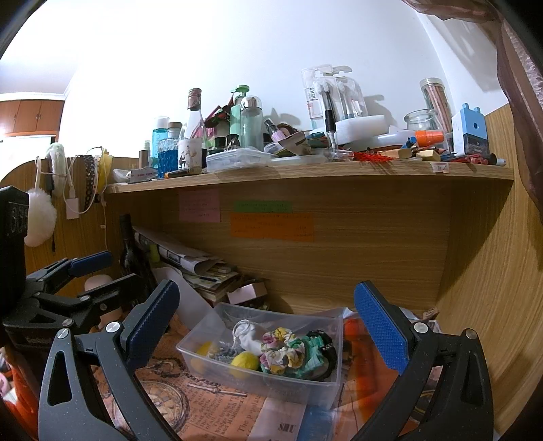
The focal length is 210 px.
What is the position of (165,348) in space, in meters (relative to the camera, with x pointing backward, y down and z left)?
(-0.351, 0.262, 0.214)

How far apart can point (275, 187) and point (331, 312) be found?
322 mm

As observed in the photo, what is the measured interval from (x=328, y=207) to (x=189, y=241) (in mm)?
397

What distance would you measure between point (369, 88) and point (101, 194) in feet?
2.14

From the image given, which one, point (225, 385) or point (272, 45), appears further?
point (272, 45)

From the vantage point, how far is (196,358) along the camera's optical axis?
0.868 ft

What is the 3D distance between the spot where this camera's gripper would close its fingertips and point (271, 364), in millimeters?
196

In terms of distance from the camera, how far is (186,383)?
265mm

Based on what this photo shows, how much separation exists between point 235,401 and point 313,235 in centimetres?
35.9

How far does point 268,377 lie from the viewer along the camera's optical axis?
22.8 cm

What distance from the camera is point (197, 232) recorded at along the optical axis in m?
0.57

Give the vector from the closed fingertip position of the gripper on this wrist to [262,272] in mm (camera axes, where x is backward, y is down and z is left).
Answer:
(-381, 81, 11)

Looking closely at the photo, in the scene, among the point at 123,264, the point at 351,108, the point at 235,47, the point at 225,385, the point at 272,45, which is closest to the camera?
the point at 225,385

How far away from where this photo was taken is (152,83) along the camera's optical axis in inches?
22.63

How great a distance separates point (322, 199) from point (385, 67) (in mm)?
358

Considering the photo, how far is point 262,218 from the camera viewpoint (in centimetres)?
48.5

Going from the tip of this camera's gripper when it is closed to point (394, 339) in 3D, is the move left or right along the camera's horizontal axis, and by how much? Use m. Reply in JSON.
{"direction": "right", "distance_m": 0.049}

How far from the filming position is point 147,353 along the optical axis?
0.202ft

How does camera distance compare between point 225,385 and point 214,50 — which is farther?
point 214,50

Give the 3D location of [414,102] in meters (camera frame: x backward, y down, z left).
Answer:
(-0.313, -0.266, -0.323)

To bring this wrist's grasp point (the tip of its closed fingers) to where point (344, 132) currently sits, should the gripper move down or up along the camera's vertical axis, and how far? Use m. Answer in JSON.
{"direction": "up", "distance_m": 0.148}

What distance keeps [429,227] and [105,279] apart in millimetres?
726

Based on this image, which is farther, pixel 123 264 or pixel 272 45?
pixel 272 45

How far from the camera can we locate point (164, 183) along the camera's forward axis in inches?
11.79

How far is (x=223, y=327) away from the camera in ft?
1.38

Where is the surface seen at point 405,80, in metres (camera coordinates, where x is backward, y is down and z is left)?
(-0.305, -0.321, -0.310)

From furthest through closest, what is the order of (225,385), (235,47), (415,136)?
1. (235,47)
2. (225,385)
3. (415,136)
